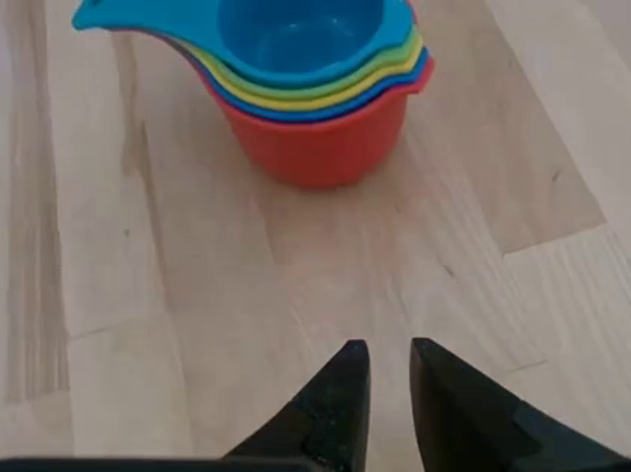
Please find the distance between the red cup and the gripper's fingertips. 10.5 cm
